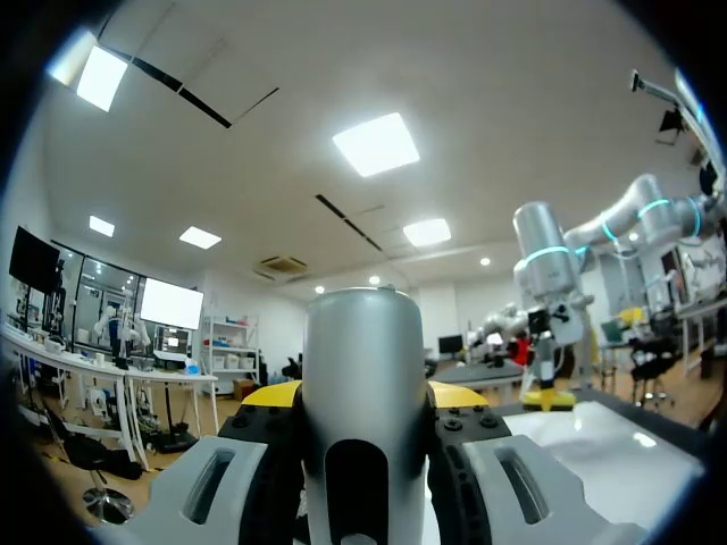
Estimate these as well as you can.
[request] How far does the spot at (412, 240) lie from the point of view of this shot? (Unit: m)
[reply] 3.575m or so.
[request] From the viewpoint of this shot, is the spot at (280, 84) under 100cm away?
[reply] no
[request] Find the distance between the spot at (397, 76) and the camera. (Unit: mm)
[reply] Looks like 1225mm.
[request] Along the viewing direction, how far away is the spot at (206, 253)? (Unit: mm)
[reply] That's 3552mm.
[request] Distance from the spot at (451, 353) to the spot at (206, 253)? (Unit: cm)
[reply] 511.9cm or so.
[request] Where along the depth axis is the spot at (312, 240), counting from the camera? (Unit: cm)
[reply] I'd estimate 351.8cm.
